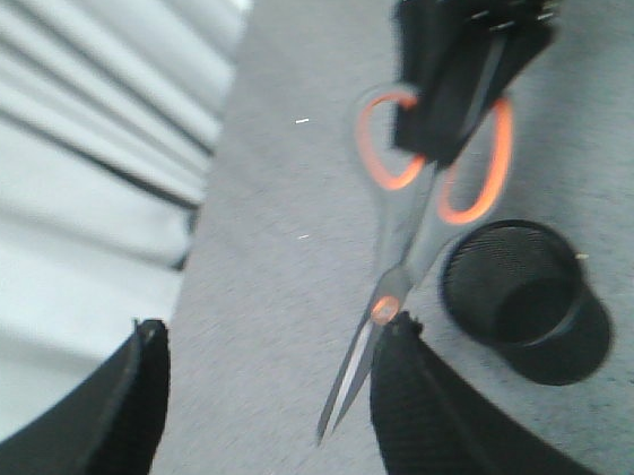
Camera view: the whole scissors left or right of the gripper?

right

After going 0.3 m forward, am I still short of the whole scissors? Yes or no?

No

